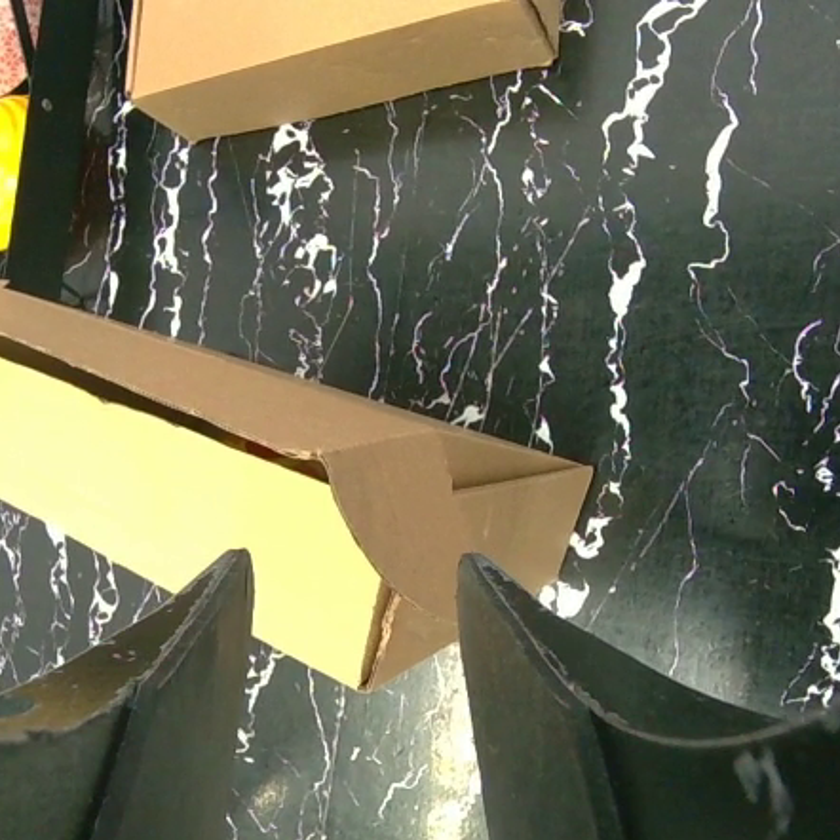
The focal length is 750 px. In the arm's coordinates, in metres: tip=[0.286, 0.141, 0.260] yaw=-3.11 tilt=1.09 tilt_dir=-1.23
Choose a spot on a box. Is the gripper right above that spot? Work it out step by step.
Box: at (166, 451)
Going straight down, the gripper lands at: (620, 561)
Offset right in the picture ≈ -0.109 m
Offset up in the picture ≈ 0.038 m
Picture right, in the arm's axes = (cos(yaw), sin(yaw)) = (cos(-3.11), sin(-3.11)) = (-1.000, -0.032)
Picture up, in the arm's axes = (-sin(yaw), cos(yaw)) = (0.032, -1.000)
Move = offset right × picture right + offset up × picture up = -0.109 × (-1.000, -0.032) + 0.038 × (0.032, -1.000) = (0.110, -0.035) m
Target = tip + move = (0.286, 0.141) + (0.110, -0.035) = (0.396, 0.106) m
Distance to move = √(0.110² + (-0.035)²) = 0.115 m
Lined up (within 0.02 m)? 0.115 ≥ 0.02, so no
